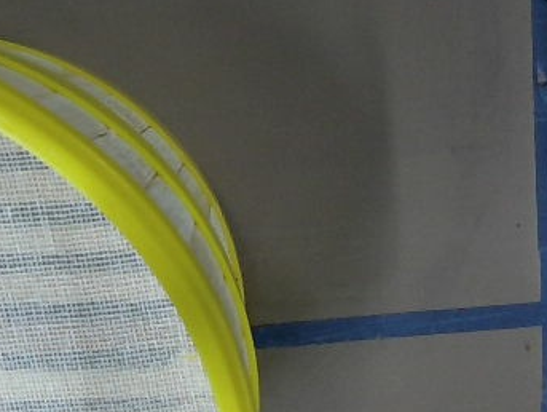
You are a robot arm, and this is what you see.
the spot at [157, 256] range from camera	6.1 inches.
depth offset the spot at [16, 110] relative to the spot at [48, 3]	-4.7 inches.
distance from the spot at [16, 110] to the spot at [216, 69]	5.3 inches.
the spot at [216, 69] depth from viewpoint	10.8 inches.
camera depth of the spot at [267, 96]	11.0 inches.
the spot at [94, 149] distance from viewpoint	6.3 inches.
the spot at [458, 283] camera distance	11.7 inches.
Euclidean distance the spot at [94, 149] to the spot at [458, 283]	7.1 inches.
